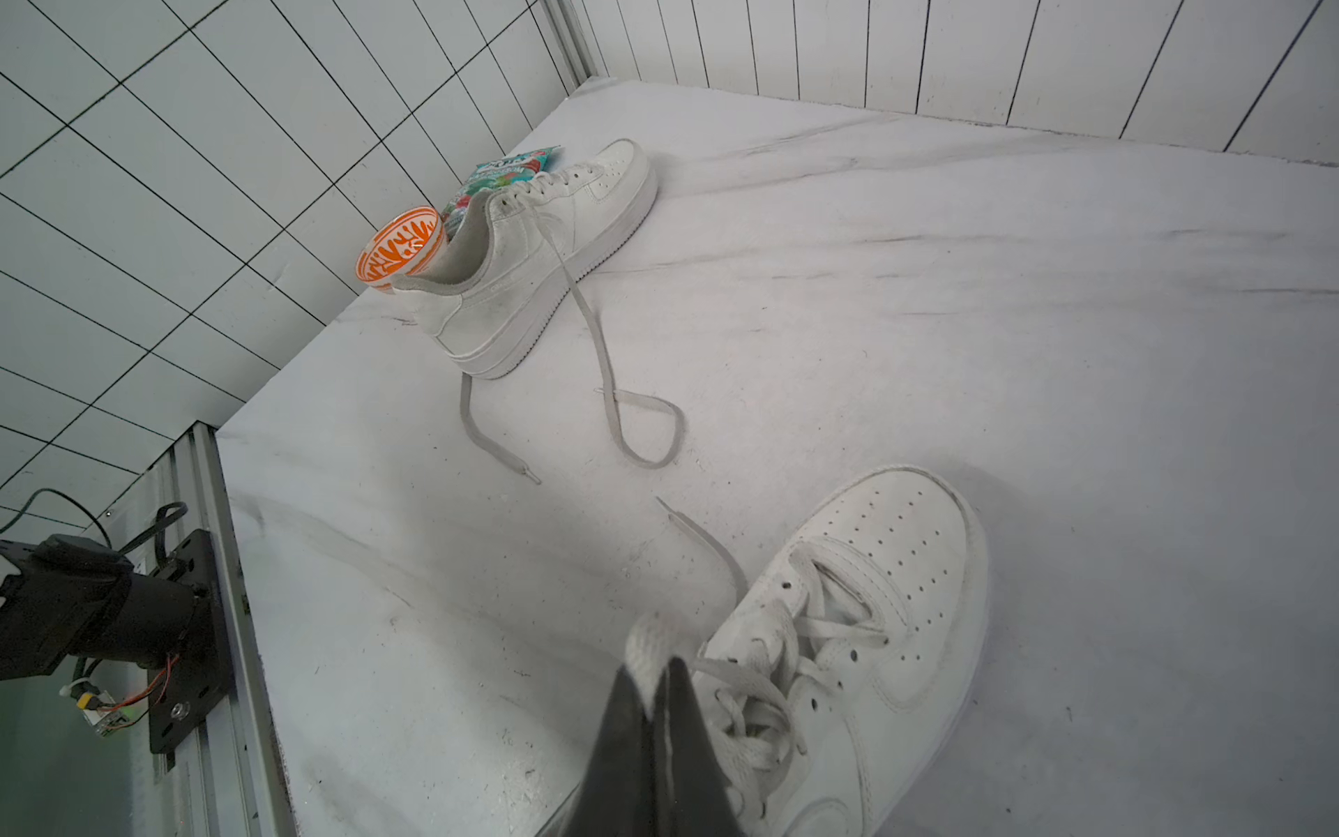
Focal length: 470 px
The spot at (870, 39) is 0.042 m above the work surface.
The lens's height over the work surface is 0.287 m.
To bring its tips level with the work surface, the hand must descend 0.186 m.
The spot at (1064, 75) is 0.024 m above the work surface.
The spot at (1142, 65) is 0.032 m above the work surface.
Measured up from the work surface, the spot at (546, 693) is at 0.000 m.
